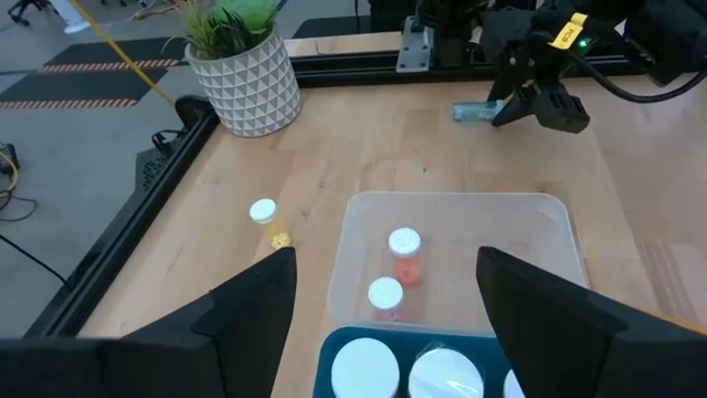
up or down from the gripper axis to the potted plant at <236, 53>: up
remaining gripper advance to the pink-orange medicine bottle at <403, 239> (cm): 17
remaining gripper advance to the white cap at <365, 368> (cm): 9
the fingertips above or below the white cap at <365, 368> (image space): above
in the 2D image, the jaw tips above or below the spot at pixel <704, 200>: below
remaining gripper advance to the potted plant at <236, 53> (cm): 39
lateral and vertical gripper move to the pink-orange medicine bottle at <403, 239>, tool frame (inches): right 1, down 3
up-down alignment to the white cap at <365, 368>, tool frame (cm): down 13
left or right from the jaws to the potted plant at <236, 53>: left
